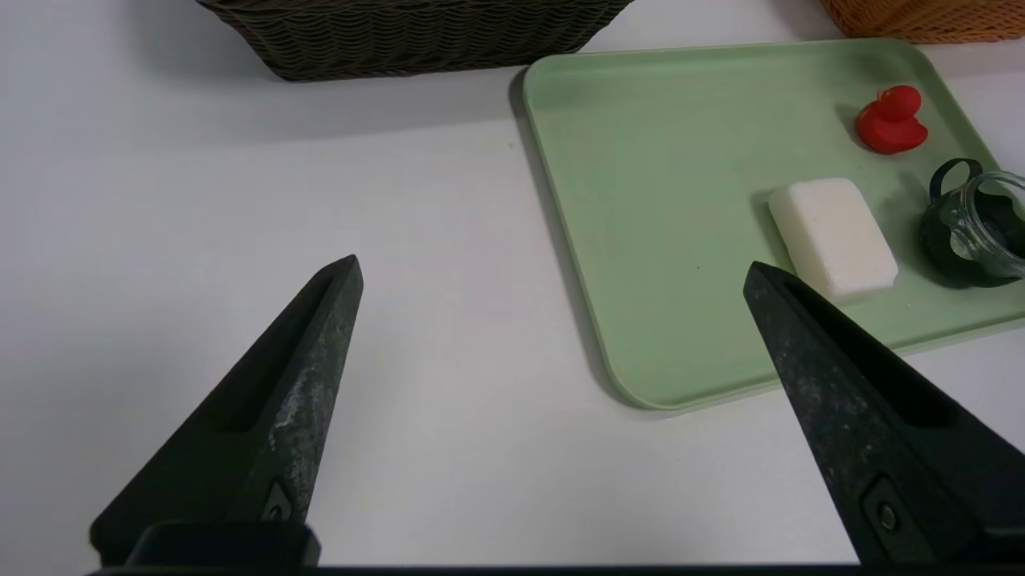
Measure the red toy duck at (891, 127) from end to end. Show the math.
Actual span ≈ 5.0 cm
Edge pixels: (882, 90), (898, 152)
Apparent span = sqrt((898 - 882)^2 + (152 - 90)^2) = 64 px
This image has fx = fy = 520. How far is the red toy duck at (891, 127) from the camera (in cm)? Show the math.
Distance from the camera = focal length * actual span / apparent span = 520 * 5.0 / 64 = 40.6 cm
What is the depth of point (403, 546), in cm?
25.6
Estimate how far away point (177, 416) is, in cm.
26.3
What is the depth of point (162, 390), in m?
0.266
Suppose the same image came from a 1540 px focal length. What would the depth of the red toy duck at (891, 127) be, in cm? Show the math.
Distance from the camera = focal length * actual span / apparent span = 1540 * 5.0 / 64 = 120.3 cm
